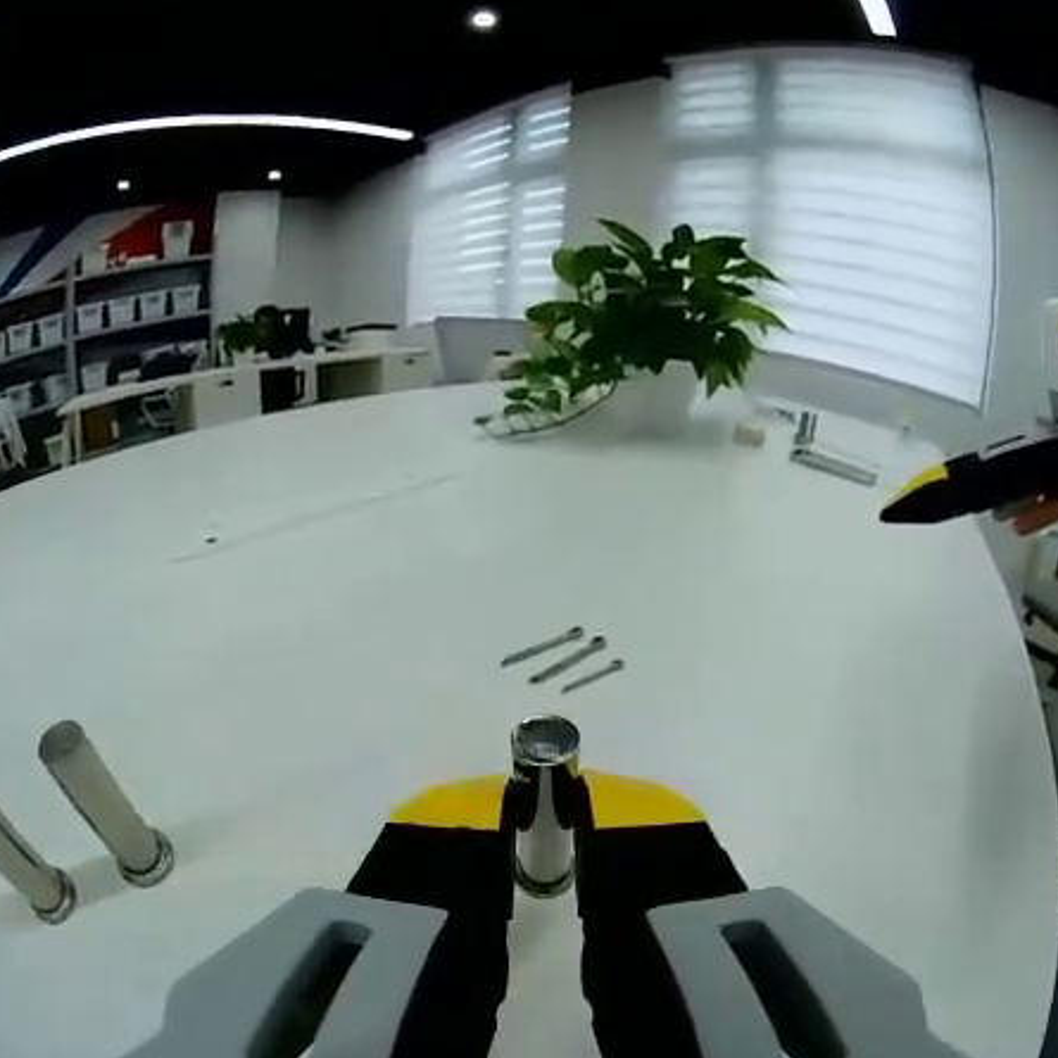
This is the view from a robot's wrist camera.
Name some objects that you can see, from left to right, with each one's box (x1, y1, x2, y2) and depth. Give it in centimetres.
- white storage box: [138, 290, 169, 321], 316.9 cm
- white storage box: [162, 221, 195, 259], 307.6 cm
- white storage box: [171, 285, 200, 316], 338.9 cm
- white window blind: [407, 88, 571, 323], 296.4 cm
- green potted plant: [504, 219, 787, 433], 67.7 cm

